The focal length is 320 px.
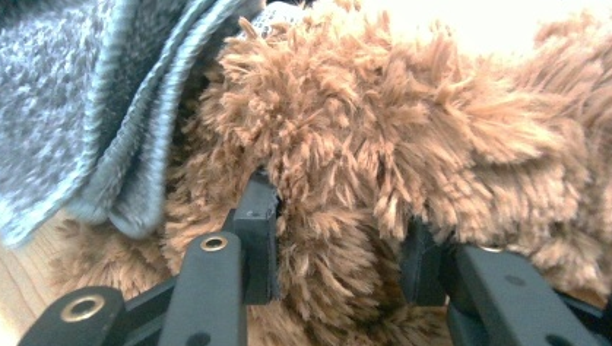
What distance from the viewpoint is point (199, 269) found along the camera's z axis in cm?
6.2

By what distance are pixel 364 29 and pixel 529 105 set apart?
43 mm

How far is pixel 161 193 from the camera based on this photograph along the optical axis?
0.107 metres

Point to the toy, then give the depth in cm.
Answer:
(434, 123), 7.4 cm

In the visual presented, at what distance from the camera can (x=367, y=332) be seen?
88 mm

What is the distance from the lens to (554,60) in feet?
0.238

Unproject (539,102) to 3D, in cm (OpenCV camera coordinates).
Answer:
(5.3, -1.6, 7.2)

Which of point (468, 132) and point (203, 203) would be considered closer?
point (468, 132)

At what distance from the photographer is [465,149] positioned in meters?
0.072

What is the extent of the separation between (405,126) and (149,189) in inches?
3.34

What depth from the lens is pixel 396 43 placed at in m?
0.078

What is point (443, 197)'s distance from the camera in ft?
0.232

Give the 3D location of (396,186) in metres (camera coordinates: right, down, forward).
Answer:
(0.021, 0.003, 0.075)

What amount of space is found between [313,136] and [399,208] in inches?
1.06

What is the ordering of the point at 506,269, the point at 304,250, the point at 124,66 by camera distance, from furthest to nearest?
the point at 124,66, the point at 304,250, the point at 506,269

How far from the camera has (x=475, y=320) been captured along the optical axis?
6.6 centimetres

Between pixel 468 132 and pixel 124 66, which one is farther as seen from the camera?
pixel 124 66
